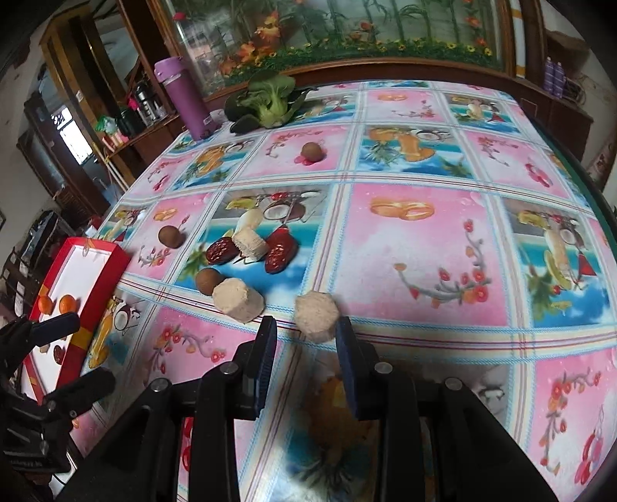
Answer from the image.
Q1. Check whether the distance from the camera to the spot at (272, 118) exceeds 31 in. Answer yes or no.
A1. No

Q2. Check whether the distance from the camera to the spot at (326, 413) exceeds 2.1 in. Answer yes or no.
A2. Yes

Q3. Check whether the distance from the camera to the brown round fruit at (208, 280) exceeds 9 in. Answer yes or no.
A3. No

